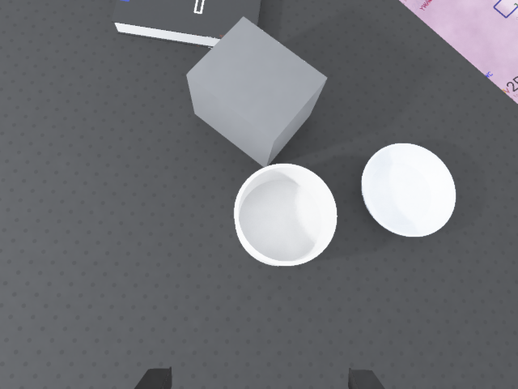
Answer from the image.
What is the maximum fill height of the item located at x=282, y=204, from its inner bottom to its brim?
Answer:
3cm
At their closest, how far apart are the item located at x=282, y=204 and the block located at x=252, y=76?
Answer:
1cm
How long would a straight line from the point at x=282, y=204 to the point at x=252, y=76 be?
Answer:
12cm
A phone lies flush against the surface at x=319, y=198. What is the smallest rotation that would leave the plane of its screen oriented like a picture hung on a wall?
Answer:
3 degrees
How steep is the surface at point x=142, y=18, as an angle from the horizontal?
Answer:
0 degrees
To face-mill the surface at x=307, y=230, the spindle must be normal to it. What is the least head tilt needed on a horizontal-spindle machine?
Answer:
90 degrees
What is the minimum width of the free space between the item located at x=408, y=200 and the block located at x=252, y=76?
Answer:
7cm
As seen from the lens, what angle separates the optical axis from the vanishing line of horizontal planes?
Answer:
76 degrees
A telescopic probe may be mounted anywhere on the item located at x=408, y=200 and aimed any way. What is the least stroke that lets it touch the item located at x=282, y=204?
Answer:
4cm
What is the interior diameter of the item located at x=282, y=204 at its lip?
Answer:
8cm
